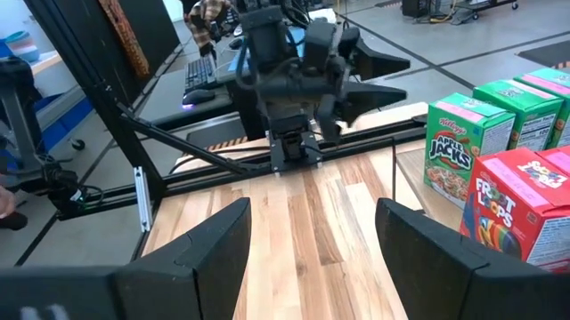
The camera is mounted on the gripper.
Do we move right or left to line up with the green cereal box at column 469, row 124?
right
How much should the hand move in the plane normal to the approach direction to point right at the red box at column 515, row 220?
right: 15.9 centimeters; down: 6.1 centimeters
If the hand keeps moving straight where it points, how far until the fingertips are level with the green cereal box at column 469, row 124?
about 19.3 centimeters
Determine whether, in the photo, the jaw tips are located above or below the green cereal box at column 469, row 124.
below
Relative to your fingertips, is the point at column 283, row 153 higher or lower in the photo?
higher
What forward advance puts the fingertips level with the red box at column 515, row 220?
about 9.0 centimeters
